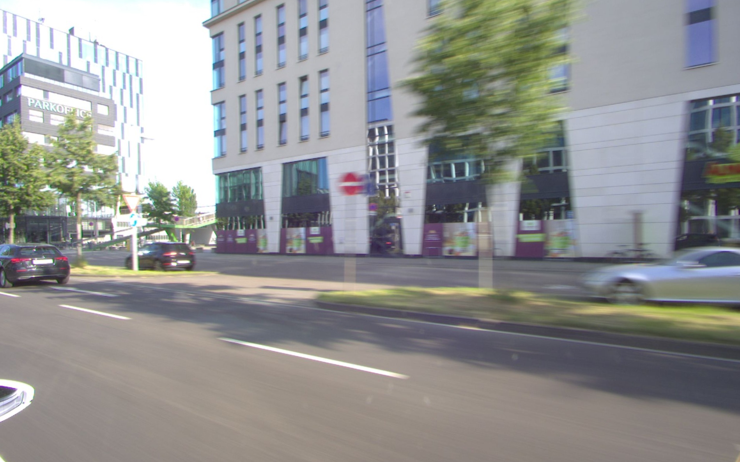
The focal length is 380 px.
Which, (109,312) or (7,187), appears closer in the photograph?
(109,312)

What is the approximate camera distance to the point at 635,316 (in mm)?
6762

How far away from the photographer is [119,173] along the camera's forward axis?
20413 millimetres

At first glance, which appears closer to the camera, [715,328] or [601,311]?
[715,328]

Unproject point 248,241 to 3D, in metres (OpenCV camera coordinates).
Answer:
(-10.06, 0.82, 31.86)

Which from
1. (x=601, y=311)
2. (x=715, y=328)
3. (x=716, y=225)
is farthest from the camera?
(x=716, y=225)

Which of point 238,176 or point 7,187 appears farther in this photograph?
point 238,176

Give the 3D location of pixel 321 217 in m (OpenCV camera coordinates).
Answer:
(-3.56, -0.97, 27.81)

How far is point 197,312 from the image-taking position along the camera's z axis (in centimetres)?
811

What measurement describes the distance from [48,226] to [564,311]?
76407mm

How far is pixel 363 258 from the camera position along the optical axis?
2487 cm

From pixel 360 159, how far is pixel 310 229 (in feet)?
20.8

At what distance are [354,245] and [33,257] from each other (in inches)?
654

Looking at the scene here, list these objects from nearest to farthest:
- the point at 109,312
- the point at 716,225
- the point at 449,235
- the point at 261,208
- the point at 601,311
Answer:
the point at 601,311, the point at 109,312, the point at 716,225, the point at 449,235, the point at 261,208

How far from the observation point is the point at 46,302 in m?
9.52

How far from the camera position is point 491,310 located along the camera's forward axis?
24.1ft

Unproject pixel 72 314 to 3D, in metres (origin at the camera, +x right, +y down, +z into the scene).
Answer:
(-6.04, 1.64, 7.77)

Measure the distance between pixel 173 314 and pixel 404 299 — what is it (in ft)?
16.1

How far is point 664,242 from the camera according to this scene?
55.5 feet

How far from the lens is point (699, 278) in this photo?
7.55 m

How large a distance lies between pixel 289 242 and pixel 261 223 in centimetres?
353

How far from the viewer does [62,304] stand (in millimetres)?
9044

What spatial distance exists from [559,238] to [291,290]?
14281 millimetres
